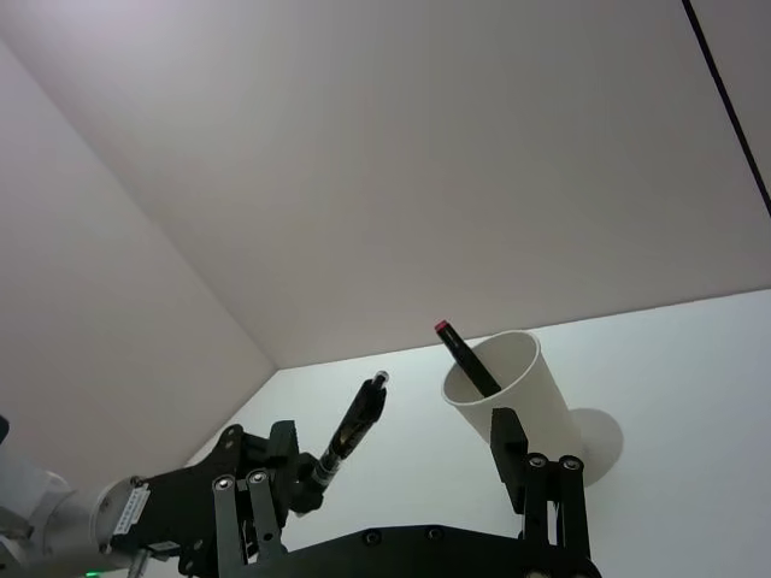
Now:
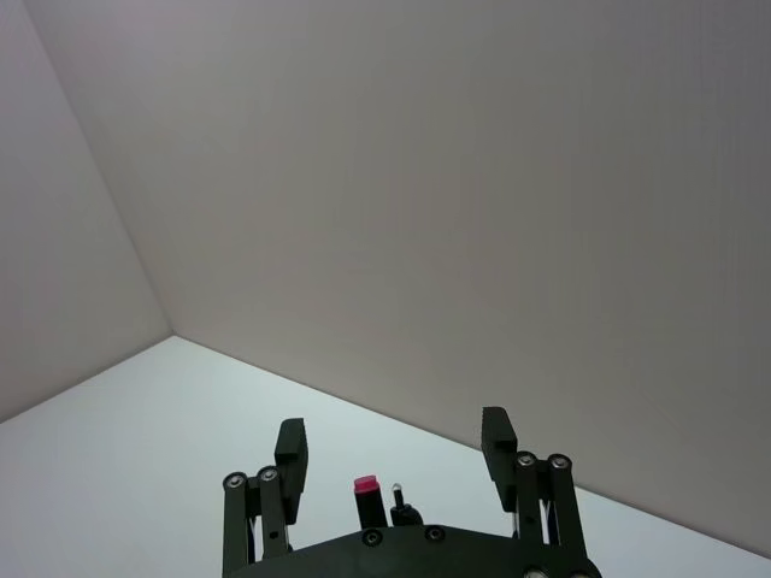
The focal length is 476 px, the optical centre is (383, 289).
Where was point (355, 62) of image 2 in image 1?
[369, 104]
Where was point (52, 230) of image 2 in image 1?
[176, 307]
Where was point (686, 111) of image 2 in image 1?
[557, 63]
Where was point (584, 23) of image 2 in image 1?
[489, 38]
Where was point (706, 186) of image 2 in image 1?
[584, 96]
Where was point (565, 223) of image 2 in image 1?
[524, 149]
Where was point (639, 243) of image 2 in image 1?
[567, 143]
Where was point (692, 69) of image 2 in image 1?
[550, 42]
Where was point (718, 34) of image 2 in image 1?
[553, 22]
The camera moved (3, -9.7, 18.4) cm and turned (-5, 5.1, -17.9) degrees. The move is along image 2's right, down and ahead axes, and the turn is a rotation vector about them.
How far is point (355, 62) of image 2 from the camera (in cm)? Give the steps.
Match in image 1: (369, 104)
Lens distortion: small
Corrected for the turn = (369, 104) rotated by (5, -5.1, 17.9) degrees = (392, 53)
Parallax in x = 392 − 355 = 37 px
Pixels from centre = 392 − 383 = 9 px
Depth = (focal length × move right − pixels from centre × move ahead) / parallax = (476 × 3 − 9 × 18.4) / 37 = (1428 − 165.6) / 37 = 1262.4 / 37 = 34.1 cm
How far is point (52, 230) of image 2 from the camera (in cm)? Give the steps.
Match in image 1: (176, 307)
Lens distortion: small
Corrected for the turn = (176, 307) rotated by (5, -5.1, 17.9) degrees = (134, 191)
Parallax in x = 134 − 52 = 82 px
Pixels from centre = 134 − 383 = -249 px
Depth = (focal length × move right − pixels from centre × move ahead) / parallax = (476 × 3 − (-249) × 18.4) / 82 = (1428 − (-4581.6)) / 82 = 6009.6 / 82 = 73.3 cm
